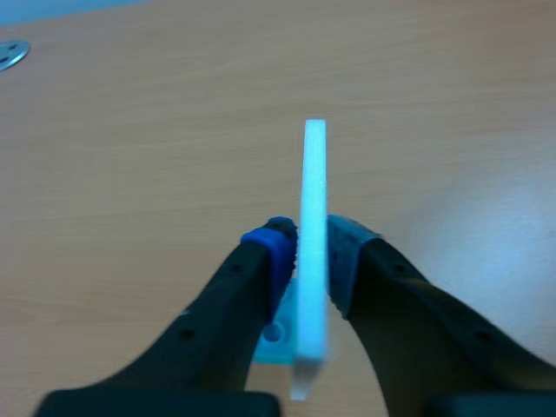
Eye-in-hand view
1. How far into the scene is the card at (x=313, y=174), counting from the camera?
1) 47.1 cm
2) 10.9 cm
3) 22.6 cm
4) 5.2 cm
2)
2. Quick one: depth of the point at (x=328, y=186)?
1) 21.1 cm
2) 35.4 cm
1)
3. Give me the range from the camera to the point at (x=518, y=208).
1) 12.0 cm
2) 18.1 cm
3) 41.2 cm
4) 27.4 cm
2)
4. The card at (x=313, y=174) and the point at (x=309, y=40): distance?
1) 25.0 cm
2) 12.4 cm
1)
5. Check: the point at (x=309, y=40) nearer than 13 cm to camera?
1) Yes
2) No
2)
